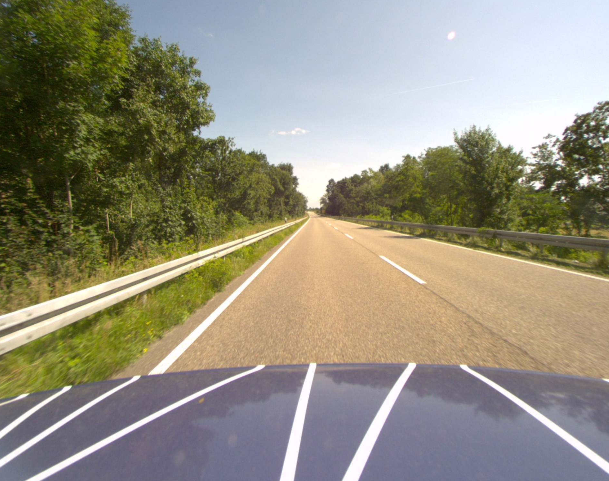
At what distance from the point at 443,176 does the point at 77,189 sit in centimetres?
2577

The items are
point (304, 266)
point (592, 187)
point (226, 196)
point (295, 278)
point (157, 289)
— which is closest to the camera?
point (157, 289)

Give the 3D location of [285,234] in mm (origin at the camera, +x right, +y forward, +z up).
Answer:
(-1436, 21020, 464)

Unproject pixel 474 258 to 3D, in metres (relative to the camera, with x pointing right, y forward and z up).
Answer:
(5.77, 9.97, -0.59)

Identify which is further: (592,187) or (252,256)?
(592,187)

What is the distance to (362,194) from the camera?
6924 centimetres

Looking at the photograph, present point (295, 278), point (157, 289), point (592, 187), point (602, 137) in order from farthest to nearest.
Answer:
point (592, 187)
point (602, 137)
point (295, 278)
point (157, 289)

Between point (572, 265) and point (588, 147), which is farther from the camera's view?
point (588, 147)

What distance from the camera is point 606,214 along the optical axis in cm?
1254

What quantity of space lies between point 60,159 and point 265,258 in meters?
6.80

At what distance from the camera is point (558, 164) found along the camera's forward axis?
15377 millimetres

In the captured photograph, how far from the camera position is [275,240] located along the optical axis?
15892 millimetres

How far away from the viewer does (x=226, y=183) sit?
31.2 meters

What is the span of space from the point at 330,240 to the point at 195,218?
7.84 metres

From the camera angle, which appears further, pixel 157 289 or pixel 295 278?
pixel 295 278

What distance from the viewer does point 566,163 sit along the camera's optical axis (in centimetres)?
1258

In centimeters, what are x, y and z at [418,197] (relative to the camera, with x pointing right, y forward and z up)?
(1141, 2912, 440)

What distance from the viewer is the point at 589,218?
11.2m

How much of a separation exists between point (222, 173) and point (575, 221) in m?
27.8

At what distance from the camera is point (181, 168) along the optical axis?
39.7ft

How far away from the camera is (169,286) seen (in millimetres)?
5217

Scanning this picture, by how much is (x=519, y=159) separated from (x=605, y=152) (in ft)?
24.8

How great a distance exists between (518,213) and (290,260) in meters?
19.9
